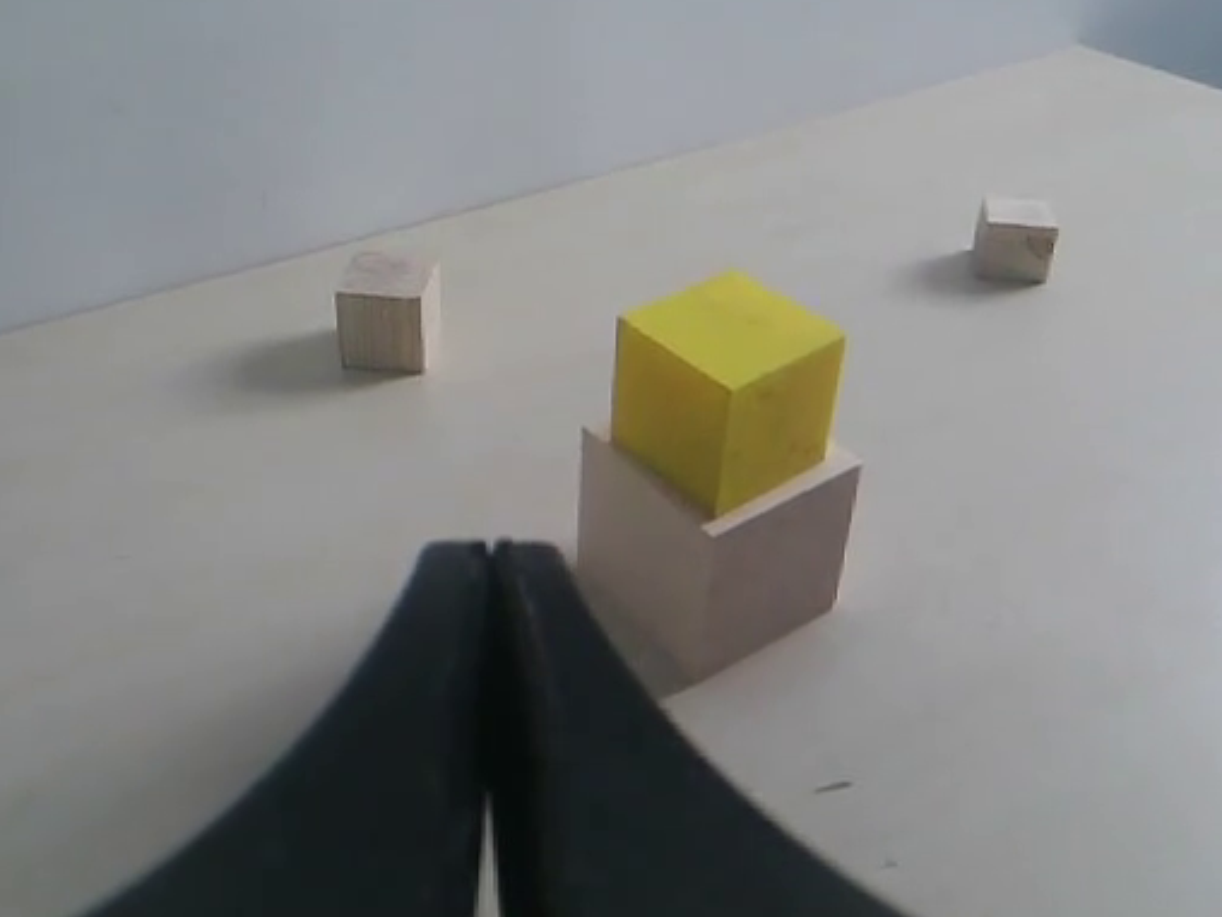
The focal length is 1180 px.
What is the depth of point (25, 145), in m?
0.666
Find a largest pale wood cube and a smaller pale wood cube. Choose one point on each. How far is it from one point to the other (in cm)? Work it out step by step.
Largest pale wood cube: at (720, 586), depth ≈ 45.1 cm
Smaller pale wood cube: at (388, 290), depth ≈ 64.8 cm
Gap in the image plane ≈ 18.4 cm
Depth gap = 64.8 - 45.1 = 19.7 cm
Total distance = sqrt(gap in the image plane^2 + depth gap^2) = sqrt(18.4^2 + 19.7^2) = 27.0 cm
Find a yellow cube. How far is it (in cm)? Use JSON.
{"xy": [725, 386], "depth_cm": 41.0}
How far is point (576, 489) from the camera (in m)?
0.576
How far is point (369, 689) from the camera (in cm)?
8.7
